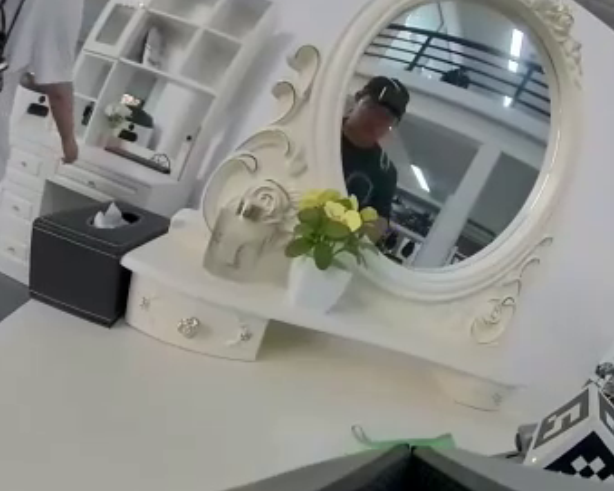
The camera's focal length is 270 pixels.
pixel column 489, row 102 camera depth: 2.572 metres
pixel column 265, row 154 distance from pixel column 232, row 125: 1.592 metres
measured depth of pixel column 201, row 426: 0.231 metres
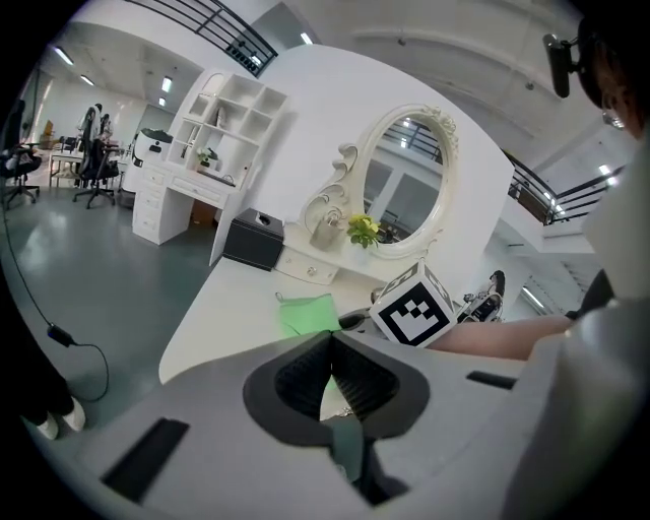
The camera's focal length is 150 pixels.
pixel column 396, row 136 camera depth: 2.704 metres
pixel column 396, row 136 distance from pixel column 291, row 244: 3.895 metres
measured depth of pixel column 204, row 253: 1.440 metres
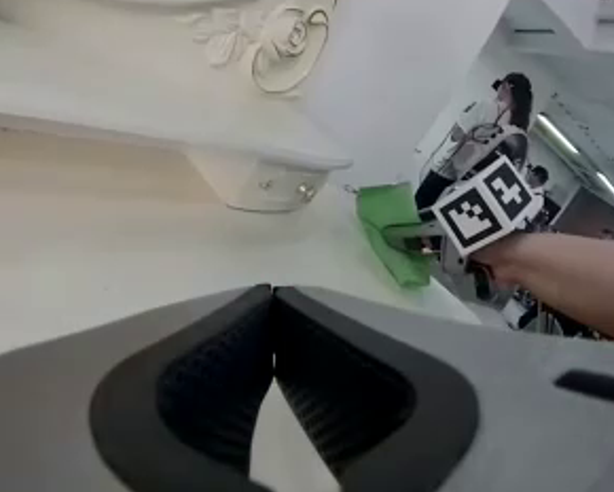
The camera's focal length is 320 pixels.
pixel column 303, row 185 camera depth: 0.381 metres
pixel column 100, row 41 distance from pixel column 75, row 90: 0.092 metres
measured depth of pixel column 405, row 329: 0.087 metres
